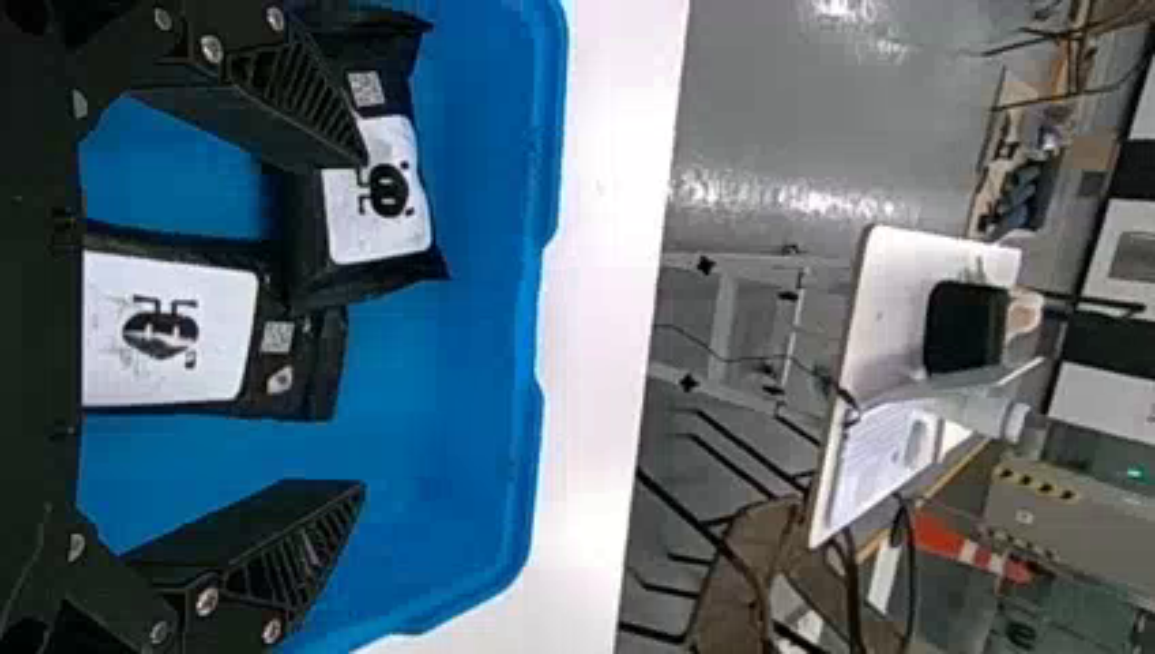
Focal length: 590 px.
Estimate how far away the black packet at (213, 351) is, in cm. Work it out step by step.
Real size ~ 7.3 cm
Endpoints: (211, 411), (218, 240)
Apparent size = sqrt((218 - 211)**2 + (411 - 240)**2) = 171 px
Distance = focal length * real size / apparent size = 590 * 7.3 / 171 = 25.2 cm
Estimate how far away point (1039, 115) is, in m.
4.19
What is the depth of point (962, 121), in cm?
334.8
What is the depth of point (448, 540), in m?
0.35
